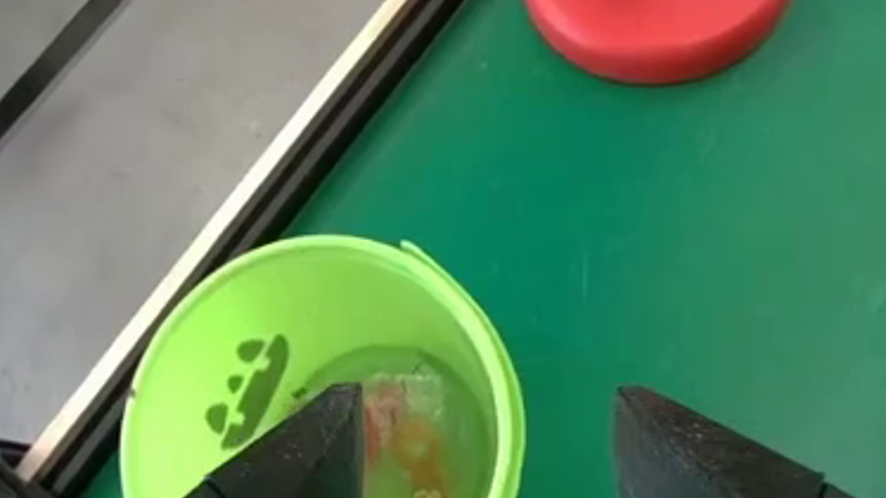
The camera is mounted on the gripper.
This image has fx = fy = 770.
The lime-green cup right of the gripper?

No.

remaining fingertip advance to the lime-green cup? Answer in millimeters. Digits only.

222

